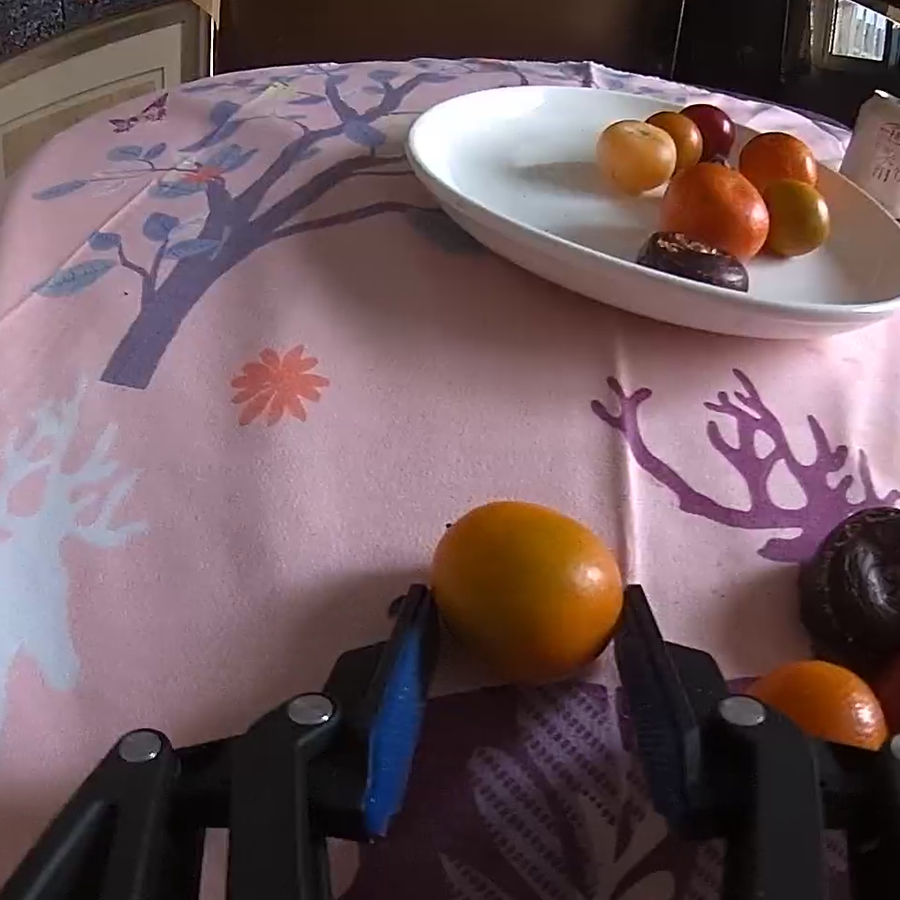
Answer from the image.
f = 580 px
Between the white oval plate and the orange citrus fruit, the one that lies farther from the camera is the white oval plate.
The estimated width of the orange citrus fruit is 3.9 cm.
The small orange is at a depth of 9.3 cm.
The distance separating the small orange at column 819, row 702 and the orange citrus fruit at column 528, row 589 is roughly 6.1 cm.
